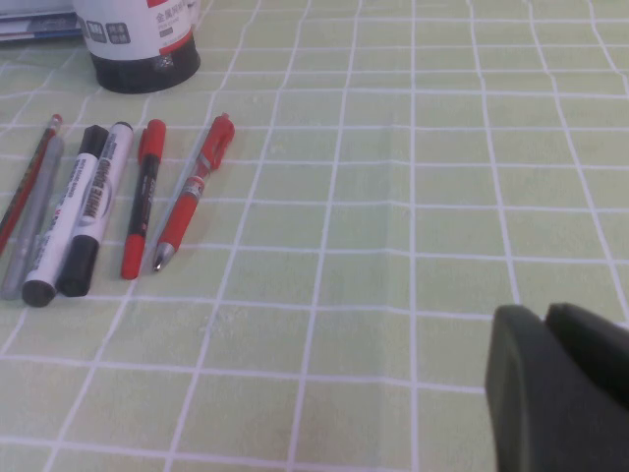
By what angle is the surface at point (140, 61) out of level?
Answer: 87°
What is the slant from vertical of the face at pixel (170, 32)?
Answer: 1°
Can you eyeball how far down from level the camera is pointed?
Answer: 43°
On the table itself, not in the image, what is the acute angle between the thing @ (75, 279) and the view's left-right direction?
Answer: 89°
